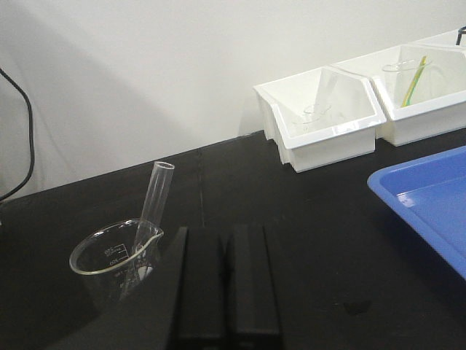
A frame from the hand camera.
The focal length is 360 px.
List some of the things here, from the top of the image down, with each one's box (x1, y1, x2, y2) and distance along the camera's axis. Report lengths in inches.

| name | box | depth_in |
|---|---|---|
| white plastic bin | [332, 44, 466, 146] | 20.9 |
| yellow green stick | [401, 55, 427, 107] | 24.6 |
| clear glass beaker | [382, 60, 435, 106] | 23.8 |
| white plastic bin | [254, 67, 386, 172] | 27.8 |
| clear glass beaker | [293, 104, 333, 135] | 28.5 |
| blue plastic tray | [368, 147, 466, 279] | 17.2 |
| clear glass beaker | [69, 219, 163, 311] | 14.3 |

